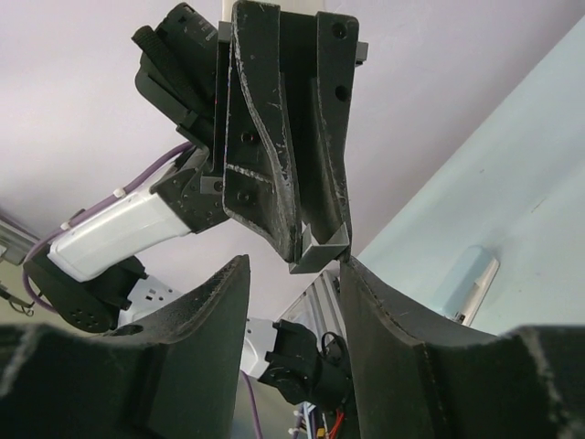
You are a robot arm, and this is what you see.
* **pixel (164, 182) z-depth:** 302 millimetres.
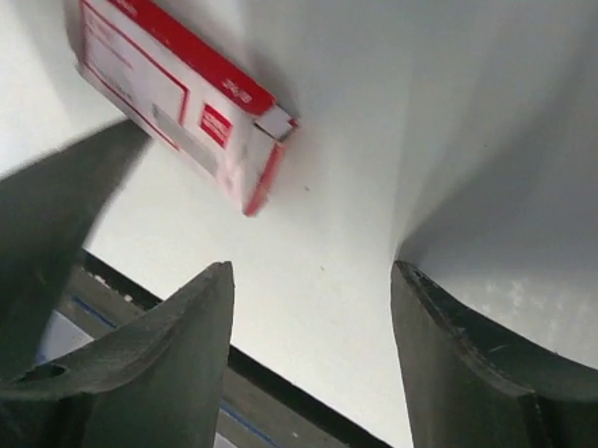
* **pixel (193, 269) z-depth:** 240 millimetres.
